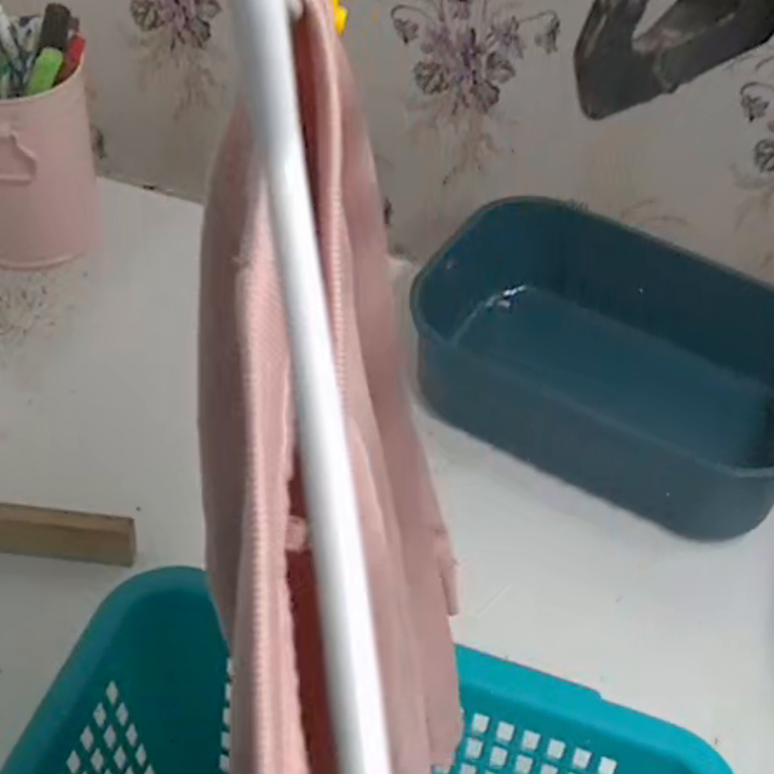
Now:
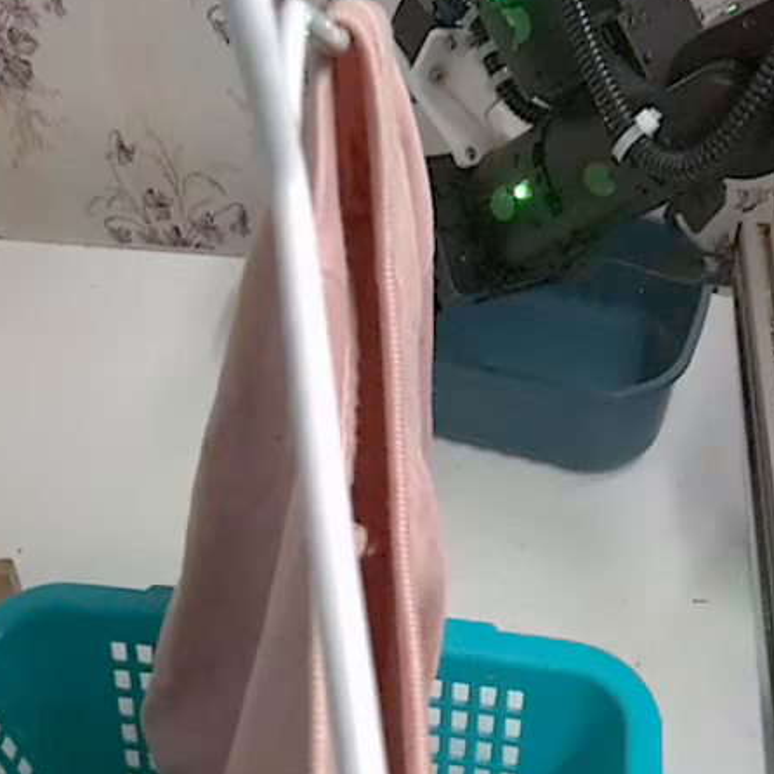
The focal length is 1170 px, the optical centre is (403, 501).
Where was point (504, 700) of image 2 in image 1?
[595, 764]
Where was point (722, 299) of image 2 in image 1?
out of view
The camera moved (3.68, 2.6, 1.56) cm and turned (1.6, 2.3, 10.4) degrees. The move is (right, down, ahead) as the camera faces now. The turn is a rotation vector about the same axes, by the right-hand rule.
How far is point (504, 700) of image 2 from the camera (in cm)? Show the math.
In image 1: (595, 764)
Lens distortion: small, but non-square pixels can throw off triangulation
Estimated depth ≈ 44.6 cm
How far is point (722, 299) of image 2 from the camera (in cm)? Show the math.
In image 1: out of view, so can't triangulate
Estimated depth ≈ 76.6 cm
